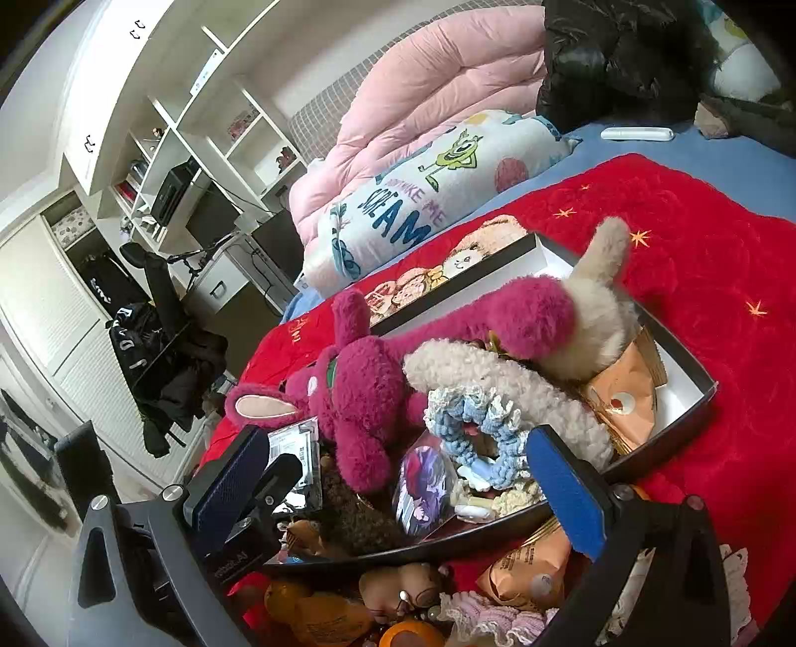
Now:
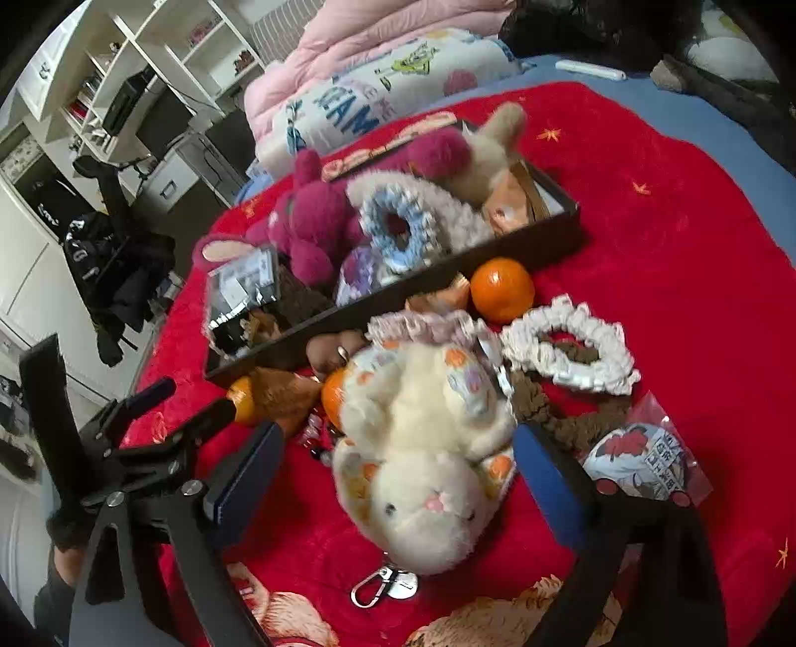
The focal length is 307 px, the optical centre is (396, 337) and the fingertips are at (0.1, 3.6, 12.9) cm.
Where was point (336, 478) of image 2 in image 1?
out of view
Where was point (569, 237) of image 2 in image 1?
[698, 420]
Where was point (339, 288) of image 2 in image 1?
[400, 492]
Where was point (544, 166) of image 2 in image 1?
[641, 294]
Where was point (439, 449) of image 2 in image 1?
out of view
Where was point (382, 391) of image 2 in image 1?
out of view
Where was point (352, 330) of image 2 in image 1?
[417, 564]
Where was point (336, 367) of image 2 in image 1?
[397, 615]
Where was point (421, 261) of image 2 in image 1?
[510, 485]
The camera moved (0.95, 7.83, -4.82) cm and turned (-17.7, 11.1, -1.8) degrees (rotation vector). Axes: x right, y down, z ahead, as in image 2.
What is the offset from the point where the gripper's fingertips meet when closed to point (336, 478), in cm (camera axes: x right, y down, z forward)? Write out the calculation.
Same point in image 1: out of view, so can't triangulate
Depth ≈ 13.3 cm
Right of the camera ≈ -2.9 cm
Down from the camera ≈ 6.7 cm
Offset = (right, down, depth) - fingertips = (-2.9, 6.7, 13.3) - (0.1, 3.6, 12.9) = (-3.0, 3.1, 0.4) cm
Between the fingers? no
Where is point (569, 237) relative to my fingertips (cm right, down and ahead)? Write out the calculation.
Same point in image 1: (698, 420)
Lens distortion: too large to triangulate
Depth ≈ 16.9 cm
Right of the camera ≈ 11.2 cm
Down from the camera ≈ -6.5 cm
Offset = (right, down, depth) - fingertips = (11.2, -6.5, 16.9) - (0.1, 3.6, 12.9) = (11.1, -10.1, 4.0) cm
Between the fingers? no
